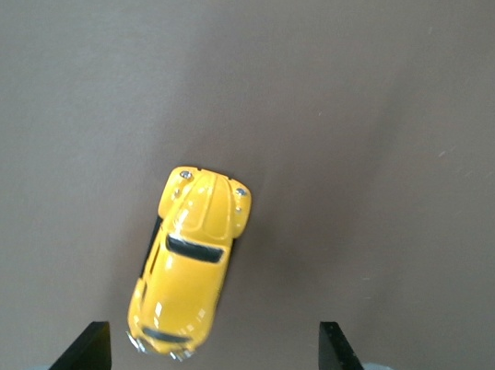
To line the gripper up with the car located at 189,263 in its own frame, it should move 1.3 cm to the left and 2.7 cm up.
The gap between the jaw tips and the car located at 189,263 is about 3.3 cm.
